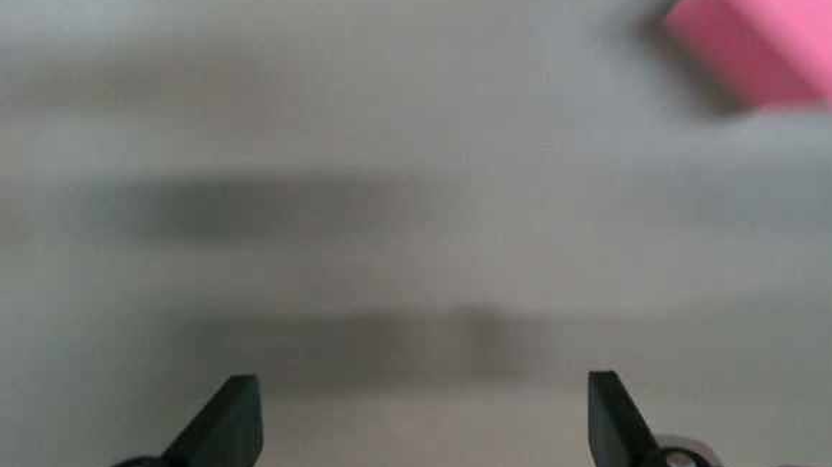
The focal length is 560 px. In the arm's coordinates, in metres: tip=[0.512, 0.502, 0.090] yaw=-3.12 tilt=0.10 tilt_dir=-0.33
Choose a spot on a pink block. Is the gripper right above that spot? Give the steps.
Pink block: at (806, 13)
Going straight down, the gripper lands at: (456, 290)
Gap right in the picture ≈ 0.121 m
Gap up in the picture ≈ 0.109 m
Picture right, in the arm's axes = (cos(yaw), sin(yaw)) = (cos(-3.12), sin(-3.12)) = (-1.000, -0.022)
Picture up, in the arm's axes = (-sin(yaw), cos(yaw)) = (0.022, -1.000)
Move = gap right × picture right + gap up × picture up = 0.121 × (-1.000, -0.022) + 0.109 × (0.022, -1.000) = (-0.119, -0.112) m
New position = tip + move = (0.512, 0.502) + (-0.119, -0.112) = (0.393, 0.390) m
Length of the move = √((-0.119)² + (-0.112)²) = 0.163 m
Lined up (within 0.02 m)? 0.163 ≥ 0.02, so no
